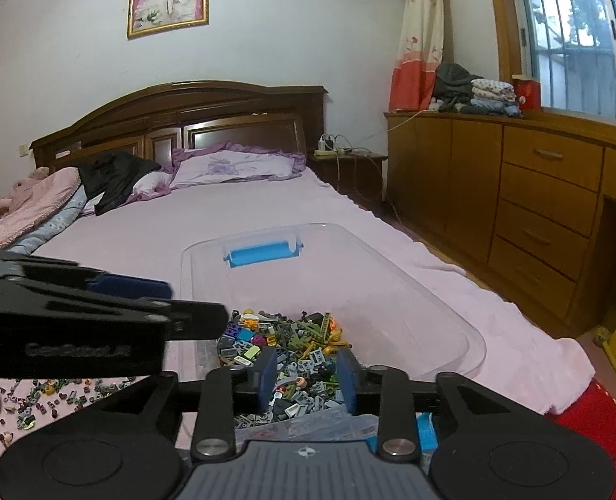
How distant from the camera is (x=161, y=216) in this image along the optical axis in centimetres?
105.4

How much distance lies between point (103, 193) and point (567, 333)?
227.2 cm

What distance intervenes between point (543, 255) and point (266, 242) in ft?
3.807

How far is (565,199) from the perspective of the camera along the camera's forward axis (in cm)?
85.6

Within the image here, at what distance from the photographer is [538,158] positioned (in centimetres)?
95.1

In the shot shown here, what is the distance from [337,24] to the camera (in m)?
1.837

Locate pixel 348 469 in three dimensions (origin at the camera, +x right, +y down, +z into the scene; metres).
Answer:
(0.007, 0.038, 0.046)

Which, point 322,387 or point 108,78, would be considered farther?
point 108,78

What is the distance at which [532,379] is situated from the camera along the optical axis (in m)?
0.288

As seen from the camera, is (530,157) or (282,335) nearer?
(282,335)

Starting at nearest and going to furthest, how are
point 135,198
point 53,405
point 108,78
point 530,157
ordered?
point 53,405, point 530,157, point 135,198, point 108,78

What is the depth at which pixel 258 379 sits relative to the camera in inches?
3.69

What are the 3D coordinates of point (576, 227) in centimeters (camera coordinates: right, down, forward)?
(94.8, -10.8, 82.2)

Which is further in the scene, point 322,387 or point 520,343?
point 520,343

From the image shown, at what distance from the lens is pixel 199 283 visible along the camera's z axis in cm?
34.1

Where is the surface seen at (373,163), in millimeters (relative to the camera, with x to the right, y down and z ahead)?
(395, -531, 1865)

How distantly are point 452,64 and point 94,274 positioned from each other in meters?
2.190

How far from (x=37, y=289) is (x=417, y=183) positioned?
6.589 feet

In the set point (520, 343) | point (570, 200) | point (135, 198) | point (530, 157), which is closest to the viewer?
point (520, 343)

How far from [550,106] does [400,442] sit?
6.686ft

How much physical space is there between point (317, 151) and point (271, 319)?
174.7 cm

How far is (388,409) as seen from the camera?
7.0cm

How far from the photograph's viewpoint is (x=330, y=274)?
1.338 ft
